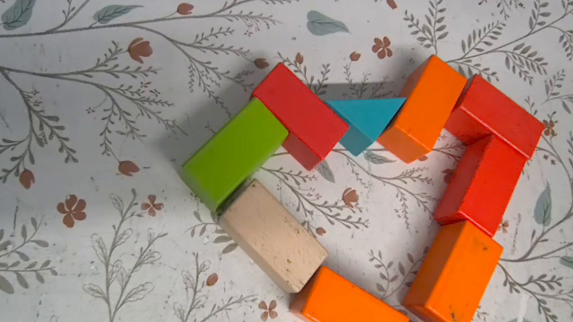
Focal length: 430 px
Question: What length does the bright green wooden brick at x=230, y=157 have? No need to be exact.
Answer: 63 mm

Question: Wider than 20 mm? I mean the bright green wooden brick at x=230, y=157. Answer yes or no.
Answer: yes

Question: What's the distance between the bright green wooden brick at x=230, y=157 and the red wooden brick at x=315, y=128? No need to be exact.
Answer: 55 mm

